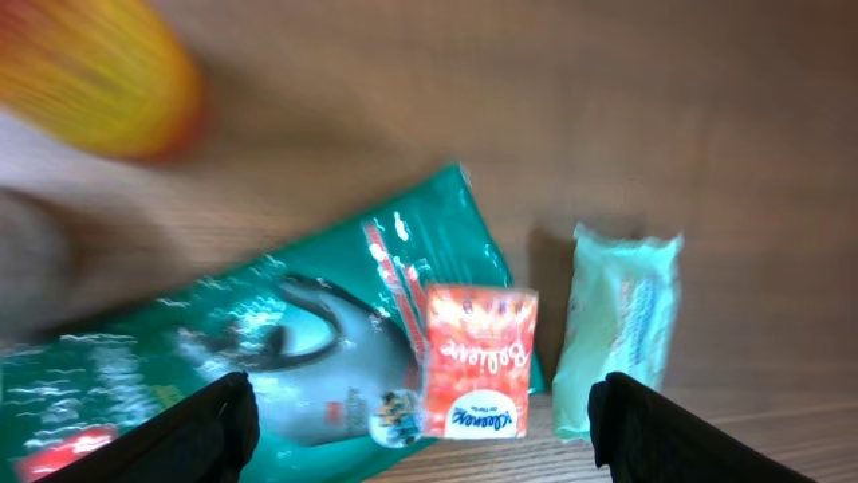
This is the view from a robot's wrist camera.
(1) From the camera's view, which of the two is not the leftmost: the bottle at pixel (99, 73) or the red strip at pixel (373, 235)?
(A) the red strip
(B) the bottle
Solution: (A) the red strip
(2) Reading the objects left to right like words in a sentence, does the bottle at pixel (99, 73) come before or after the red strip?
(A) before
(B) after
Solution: (A) before
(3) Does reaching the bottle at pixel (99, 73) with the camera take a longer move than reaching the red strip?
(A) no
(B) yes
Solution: (A) no
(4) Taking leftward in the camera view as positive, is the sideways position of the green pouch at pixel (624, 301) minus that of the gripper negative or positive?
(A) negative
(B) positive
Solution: (A) negative
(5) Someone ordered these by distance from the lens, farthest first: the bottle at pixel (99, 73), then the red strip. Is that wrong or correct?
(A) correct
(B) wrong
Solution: (B) wrong
